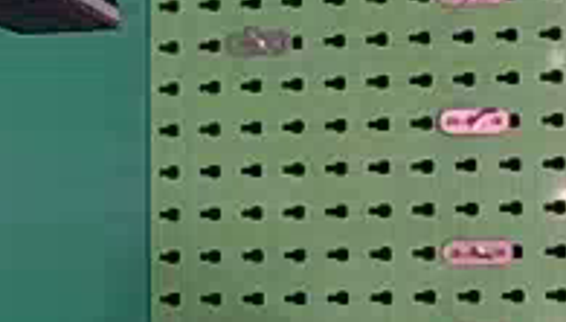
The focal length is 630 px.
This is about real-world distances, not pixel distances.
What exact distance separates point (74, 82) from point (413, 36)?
378 mm

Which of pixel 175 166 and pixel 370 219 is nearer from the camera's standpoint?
pixel 370 219

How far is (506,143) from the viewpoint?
2.244ft

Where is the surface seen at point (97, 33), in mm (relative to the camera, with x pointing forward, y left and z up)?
(680, 181, 127)

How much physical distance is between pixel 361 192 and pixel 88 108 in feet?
0.968

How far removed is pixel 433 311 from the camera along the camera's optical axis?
68.4 cm

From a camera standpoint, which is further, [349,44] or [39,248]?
[349,44]

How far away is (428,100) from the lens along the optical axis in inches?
27.91

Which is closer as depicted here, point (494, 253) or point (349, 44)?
point (494, 253)

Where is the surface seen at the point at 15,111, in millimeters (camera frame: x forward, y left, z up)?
(551, 210, 38)

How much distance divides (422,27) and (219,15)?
0.786ft

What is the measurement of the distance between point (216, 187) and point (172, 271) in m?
0.111

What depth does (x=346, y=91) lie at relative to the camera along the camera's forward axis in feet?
2.395

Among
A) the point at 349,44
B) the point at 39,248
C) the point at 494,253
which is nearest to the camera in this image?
the point at 39,248

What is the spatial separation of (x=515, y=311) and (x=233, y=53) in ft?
1.450

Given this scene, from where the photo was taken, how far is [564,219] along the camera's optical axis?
0.661 meters

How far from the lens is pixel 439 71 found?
70.9 cm

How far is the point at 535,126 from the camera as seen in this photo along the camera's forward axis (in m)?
0.678

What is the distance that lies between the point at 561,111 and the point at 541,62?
61mm

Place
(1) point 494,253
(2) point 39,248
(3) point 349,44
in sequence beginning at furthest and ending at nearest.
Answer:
(3) point 349,44, (1) point 494,253, (2) point 39,248

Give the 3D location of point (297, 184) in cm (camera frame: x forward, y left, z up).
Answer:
(73.3, -2.0, -2.7)

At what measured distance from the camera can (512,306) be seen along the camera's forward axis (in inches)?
26.12

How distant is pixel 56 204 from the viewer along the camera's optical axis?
1.959 feet
